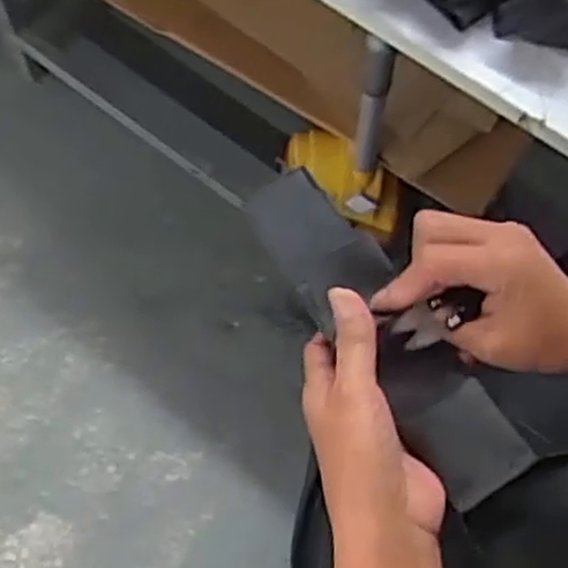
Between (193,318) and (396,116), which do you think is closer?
(396,116)

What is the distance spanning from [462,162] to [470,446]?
91.8 centimetres

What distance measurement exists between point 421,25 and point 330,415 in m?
0.400

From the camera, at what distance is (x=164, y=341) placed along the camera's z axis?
1391 millimetres

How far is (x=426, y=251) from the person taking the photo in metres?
0.389

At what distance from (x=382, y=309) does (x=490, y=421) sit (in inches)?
2.93

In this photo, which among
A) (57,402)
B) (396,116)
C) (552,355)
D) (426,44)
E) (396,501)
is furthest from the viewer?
(57,402)

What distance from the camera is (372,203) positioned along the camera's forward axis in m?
1.305

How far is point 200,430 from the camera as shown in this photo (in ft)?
4.310

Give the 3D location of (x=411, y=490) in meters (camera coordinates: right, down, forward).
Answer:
(0.059, 0.095, 0.379)

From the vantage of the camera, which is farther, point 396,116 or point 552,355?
point 396,116

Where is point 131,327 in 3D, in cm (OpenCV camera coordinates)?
(-25.9, 7.3, 140.0)

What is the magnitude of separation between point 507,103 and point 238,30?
74.3cm

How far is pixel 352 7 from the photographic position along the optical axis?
683mm

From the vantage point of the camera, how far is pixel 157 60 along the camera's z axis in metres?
1.588

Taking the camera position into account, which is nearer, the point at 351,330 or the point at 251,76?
the point at 351,330

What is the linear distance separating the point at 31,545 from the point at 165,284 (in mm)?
466

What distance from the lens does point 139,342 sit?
138.9 centimetres

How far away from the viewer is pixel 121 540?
4.080 feet

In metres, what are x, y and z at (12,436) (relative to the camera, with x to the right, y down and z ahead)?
(-0.427, 0.240, 1.302)

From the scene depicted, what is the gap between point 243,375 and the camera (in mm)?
1365

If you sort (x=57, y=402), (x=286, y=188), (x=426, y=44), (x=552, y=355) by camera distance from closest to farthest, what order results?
1. (x=552, y=355)
2. (x=286, y=188)
3. (x=426, y=44)
4. (x=57, y=402)

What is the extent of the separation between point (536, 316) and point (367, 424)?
0.325 ft
